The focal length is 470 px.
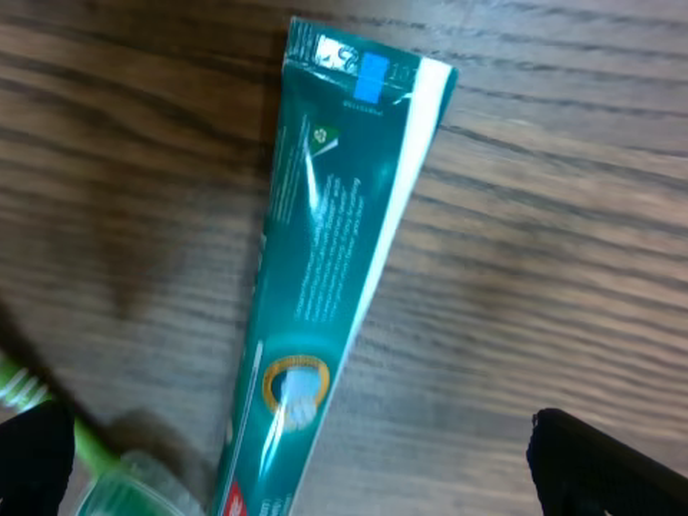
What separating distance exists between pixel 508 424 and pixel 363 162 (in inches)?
3.33

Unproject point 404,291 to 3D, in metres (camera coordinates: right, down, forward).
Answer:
(0.014, 0.008, 0.110)

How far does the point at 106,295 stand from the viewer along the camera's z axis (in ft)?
0.346

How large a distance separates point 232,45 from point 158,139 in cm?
2.4

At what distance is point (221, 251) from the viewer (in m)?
0.103

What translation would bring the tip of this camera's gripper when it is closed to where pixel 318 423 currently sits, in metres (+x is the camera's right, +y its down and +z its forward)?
(0.003, 0.003, 0.010)

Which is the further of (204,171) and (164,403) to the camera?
(164,403)

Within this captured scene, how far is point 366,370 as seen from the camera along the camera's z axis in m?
0.118

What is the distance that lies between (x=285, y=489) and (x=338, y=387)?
1.07 inches

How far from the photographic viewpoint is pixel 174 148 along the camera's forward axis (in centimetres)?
9.4

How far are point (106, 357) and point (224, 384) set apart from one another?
0.030 metres

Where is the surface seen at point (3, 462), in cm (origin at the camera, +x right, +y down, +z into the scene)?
(-5.4, 3.3, 6.9)

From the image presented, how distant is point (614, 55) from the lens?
0.305 ft

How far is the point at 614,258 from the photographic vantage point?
110 mm

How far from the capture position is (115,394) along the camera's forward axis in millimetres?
116

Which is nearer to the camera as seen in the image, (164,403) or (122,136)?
(122,136)

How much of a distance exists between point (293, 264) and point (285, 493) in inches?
2.28

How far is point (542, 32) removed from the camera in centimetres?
9.0

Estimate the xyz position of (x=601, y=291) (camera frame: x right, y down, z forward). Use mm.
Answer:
(60, 8, 113)

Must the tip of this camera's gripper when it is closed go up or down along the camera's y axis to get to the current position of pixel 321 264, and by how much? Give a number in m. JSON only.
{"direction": "up", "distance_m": 0.033}

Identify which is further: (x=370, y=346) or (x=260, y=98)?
(x=370, y=346)

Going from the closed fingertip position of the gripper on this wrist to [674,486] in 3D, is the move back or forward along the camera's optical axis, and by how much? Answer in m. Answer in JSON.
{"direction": "back", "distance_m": 0.028}

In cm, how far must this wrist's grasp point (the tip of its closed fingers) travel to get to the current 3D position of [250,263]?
3.7

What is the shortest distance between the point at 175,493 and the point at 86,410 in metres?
0.034

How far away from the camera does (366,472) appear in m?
0.132
